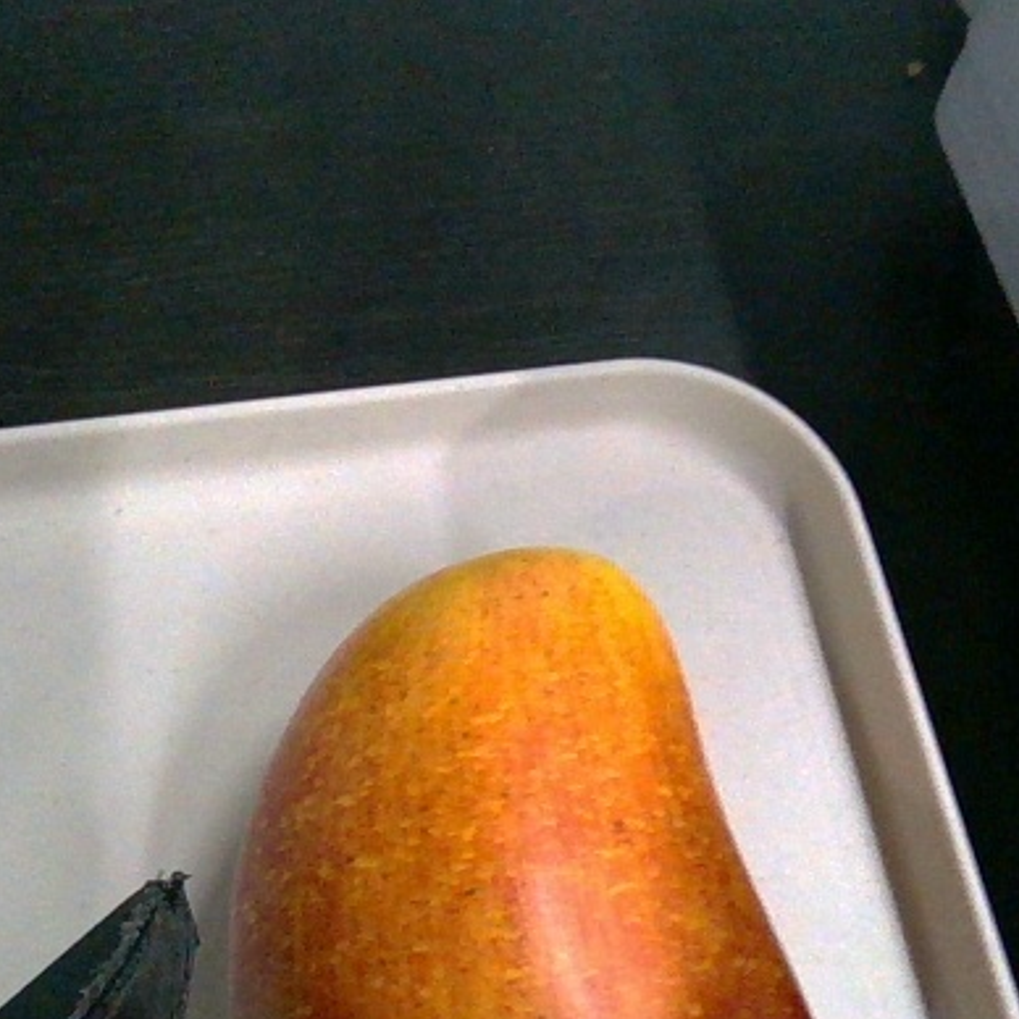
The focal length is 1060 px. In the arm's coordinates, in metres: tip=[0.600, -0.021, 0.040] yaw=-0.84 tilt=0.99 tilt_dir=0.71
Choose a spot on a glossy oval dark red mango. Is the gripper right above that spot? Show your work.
Glossy oval dark red mango: pixel (534, 970)
Where the gripper would land: (606, 895)
Gap right in the picture ≈ -0.007 m
Gap up in the picture ≈ -0.007 m
Picture right, in the arm's axes = (cos(yaw), sin(yaw)) = (cos(-0.84), sin(-0.84)) = (0.667, -0.745)
Picture up, in the arm's axes = (-sin(yaw), cos(yaw)) = (0.745, 0.667)
Move = gap right * picture right + gap up * picture up = -0.007 * (0.667, -0.745) + (-0.007) * (0.745, 0.667) = (-0.010, 0.001) m
Target = tip + move = (0.600, -0.021) + (-0.010, 0.001) = (0.590, -0.020) m
Distance to move = sqrt((-0.010)^2 + 0.001^2) = 0.010 m
Lined up (within 0.02 m)? 0.010 < 0.02, so yes
